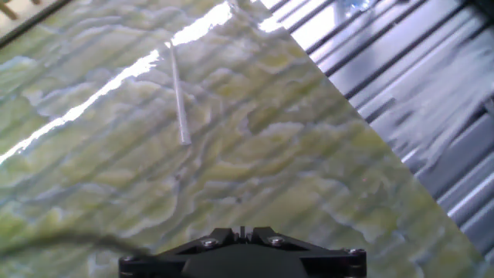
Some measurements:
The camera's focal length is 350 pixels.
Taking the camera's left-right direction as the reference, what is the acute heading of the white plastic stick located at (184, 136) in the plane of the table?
Approximately 78 degrees.
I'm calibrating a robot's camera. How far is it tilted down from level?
Approximately 76 degrees.
